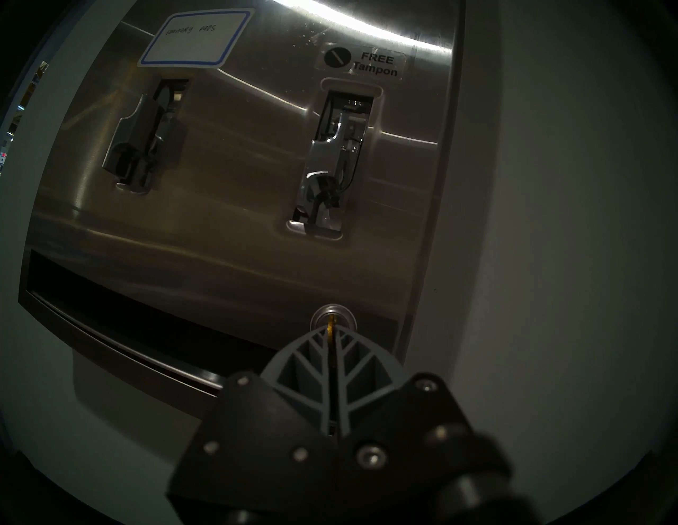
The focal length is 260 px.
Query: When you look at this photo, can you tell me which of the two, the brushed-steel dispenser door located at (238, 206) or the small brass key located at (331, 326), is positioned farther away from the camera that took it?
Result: The brushed-steel dispenser door.
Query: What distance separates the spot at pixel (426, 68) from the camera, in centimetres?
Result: The camera is 14.3 centimetres from the spot at pixel (426, 68).
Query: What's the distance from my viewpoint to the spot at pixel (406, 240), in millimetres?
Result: Somewhere near 139 millimetres.
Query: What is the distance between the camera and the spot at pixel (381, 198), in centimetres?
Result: The depth is 14.1 centimetres.
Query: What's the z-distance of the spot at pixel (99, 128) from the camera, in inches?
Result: It's about 6.1 inches away.
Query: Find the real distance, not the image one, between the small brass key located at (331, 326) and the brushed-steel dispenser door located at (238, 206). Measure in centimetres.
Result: About 8.6 centimetres apart.
